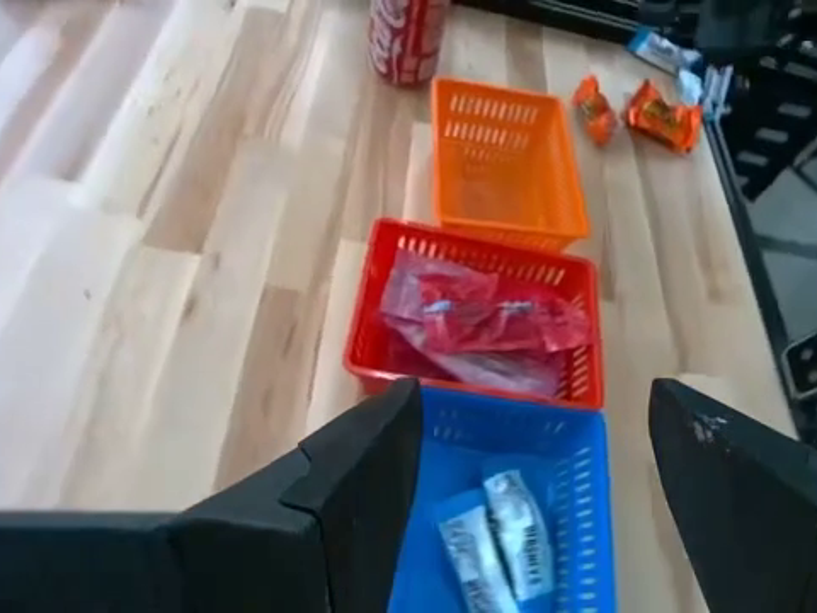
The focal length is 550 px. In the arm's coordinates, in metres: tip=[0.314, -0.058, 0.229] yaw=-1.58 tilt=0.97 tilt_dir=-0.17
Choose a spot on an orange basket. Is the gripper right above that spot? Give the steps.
Orange basket: at (506, 162)
Where the gripper would land: (409, 587)
Error right in the picture: about 0.056 m
Error up in the picture: about 0.346 m
Picture right, in the arm's axes = (cos(yaw), sin(yaw)) = (cos(-1.58), sin(-1.58)) = (-0.009, -1.000)
Picture up, in the arm's axes = (-sin(yaw), cos(yaw)) = (1.000, -0.009)
Move = error right * picture right + error up * picture up = 0.056 * (-0.009, -1.000) + 0.346 * (1.000, -0.009) = (0.345, -0.059) m
New position = tip + move = (0.314, -0.058) + (0.345, -0.059) = (0.659, -0.117) m
Distance to move = sqrt(0.345^2 + (-0.059)^2) = 0.350 m
Lined up (within 0.02 m)? 0.350 >= 0.02, so no
